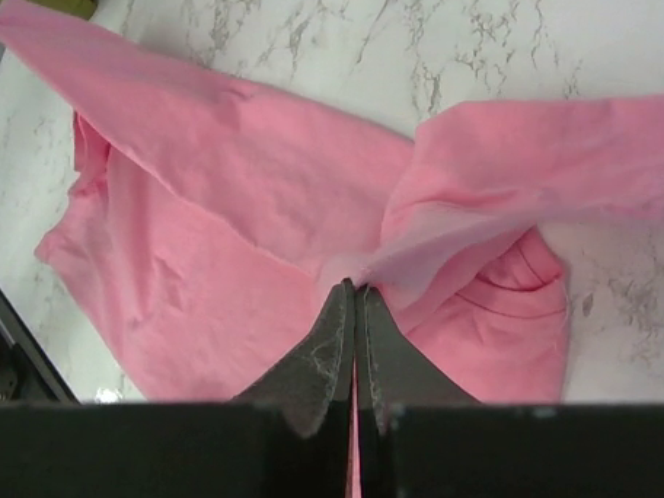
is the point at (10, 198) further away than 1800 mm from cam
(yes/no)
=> No
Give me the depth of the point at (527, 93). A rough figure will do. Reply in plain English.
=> The picture puts the point at (527, 93) at a depth of 356 mm.
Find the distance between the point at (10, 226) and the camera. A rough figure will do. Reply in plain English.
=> The point at (10, 226) is at a depth of 740 mm.
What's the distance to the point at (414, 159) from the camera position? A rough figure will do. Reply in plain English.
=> The point at (414, 159) sits 376 mm from the camera.
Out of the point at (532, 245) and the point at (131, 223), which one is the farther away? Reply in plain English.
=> When the point at (532, 245) and the point at (131, 223) are compared by camera distance, the farther is the point at (131, 223).
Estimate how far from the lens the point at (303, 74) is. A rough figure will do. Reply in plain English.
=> The distance from the camera to the point at (303, 74) is 470 mm.
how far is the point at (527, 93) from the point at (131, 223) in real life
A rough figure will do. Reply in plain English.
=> The estimated distance from the point at (527, 93) to the point at (131, 223) is 392 mm.
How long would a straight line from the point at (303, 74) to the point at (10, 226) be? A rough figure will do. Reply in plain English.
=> Measured in 3D, the distance from the point at (303, 74) to the point at (10, 226) is 483 mm.
